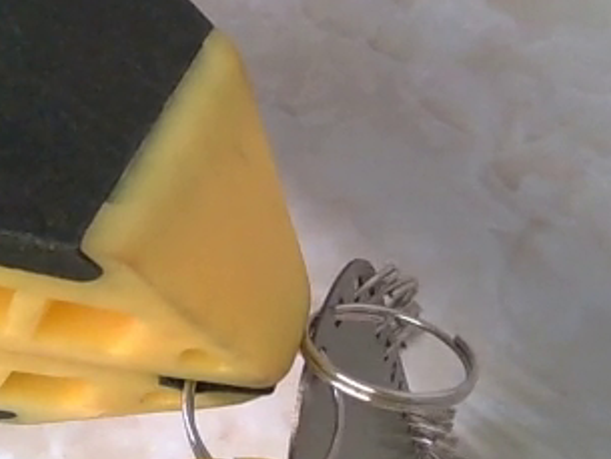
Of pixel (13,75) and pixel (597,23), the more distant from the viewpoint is pixel (597,23).
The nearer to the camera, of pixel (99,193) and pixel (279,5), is pixel (99,193).
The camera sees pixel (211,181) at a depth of 8.3 cm.
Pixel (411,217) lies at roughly 28.0 cm from the camera.
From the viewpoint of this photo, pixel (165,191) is 7.6 cm away.
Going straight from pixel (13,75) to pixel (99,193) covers 1.4 cm.
